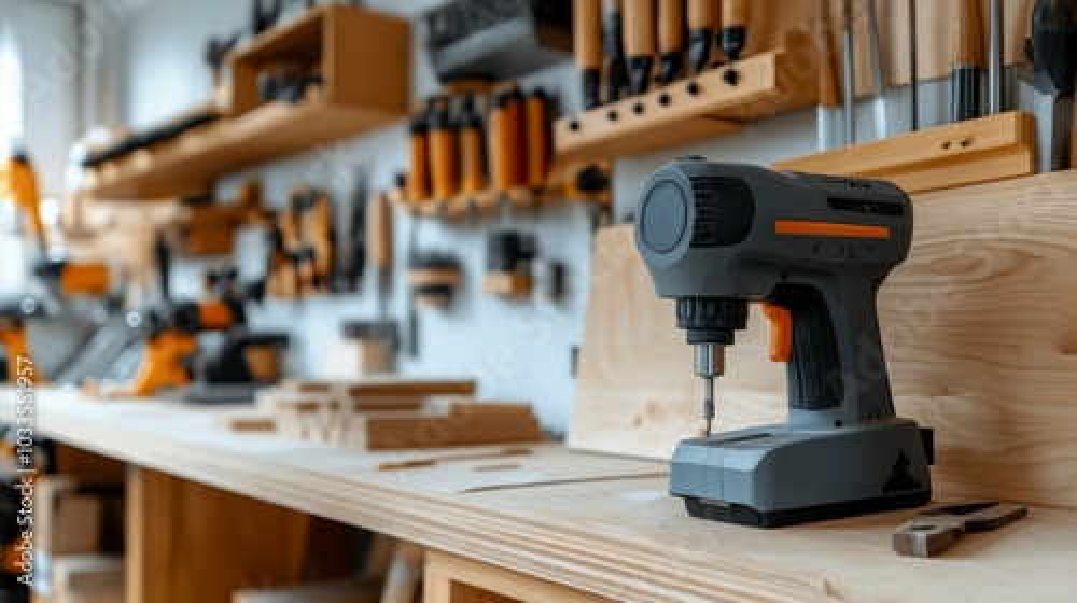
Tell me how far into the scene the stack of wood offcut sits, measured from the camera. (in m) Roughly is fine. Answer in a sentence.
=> Relative to the camera, the stack of wood offcut sits at a depth of 1.5m.
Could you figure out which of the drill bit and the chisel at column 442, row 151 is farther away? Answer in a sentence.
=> Between the drill bit and the chisel at column 442, row 151, the one lying at greater depth is the chisel.
